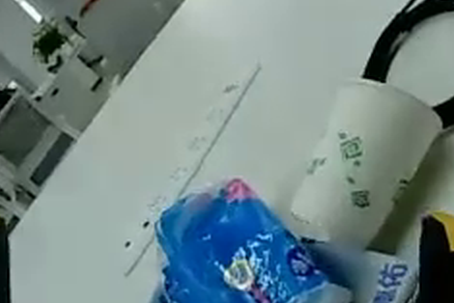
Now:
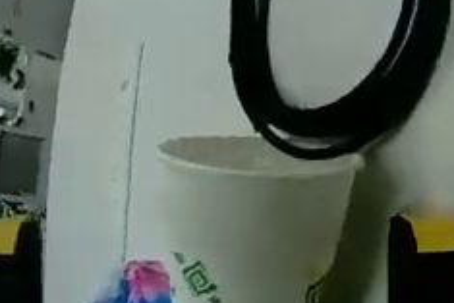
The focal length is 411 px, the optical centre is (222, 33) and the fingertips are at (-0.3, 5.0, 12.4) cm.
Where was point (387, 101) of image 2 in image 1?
out of view
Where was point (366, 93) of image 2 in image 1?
[449, 103]
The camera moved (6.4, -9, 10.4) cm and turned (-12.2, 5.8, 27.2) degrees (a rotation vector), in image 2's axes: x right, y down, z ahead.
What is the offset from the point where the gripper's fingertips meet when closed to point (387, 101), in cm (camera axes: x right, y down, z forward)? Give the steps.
Same point in image 1: out of view, so can't triangulate
Depth ≈ 13.2 cm
Right of the camera ≈ 5.7 cm
Down from the camera ≈ 2.3 cm
Offset = (right, down, depth) − fingertips = (5.7, 2.3, 13.2) − (-0.3, 5.0, 12.4) = (6.0, -2.7, 0.8) cm
Is that point where the fingertips would close? no
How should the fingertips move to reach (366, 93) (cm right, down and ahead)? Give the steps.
Same point in image 1: (449, 103)
Lens distortion: large, but it mostly cancels out here
With the camera's turn undone = (449, 103) rotated by (12.2, -5.8, -27.2) degrees = (388, -81)
Disparity in y = -81 − 93 = -174 px
Pixels from centre = -81 − 33 = -114 px
Depth = (focal length × move down − pixels from centre × move ahead) / disparity = (411 × (-9) − (-114) × 10.4) / (-174) = (-3699 − (-1185.6)) / (-174) = -2513.4 / (-174) = 14.4 cm
Right of the camera ≈ 5.3 cm
Down from the camera ≈ 2.2 cm
Offset = (right, down, depth) − fingertips = (5.3, 2.2, 14.4) − (-0.3, 5.0, 12.4) = (5.6, -2.8, 2.0) cm
Is that point where the fingertips would close? no
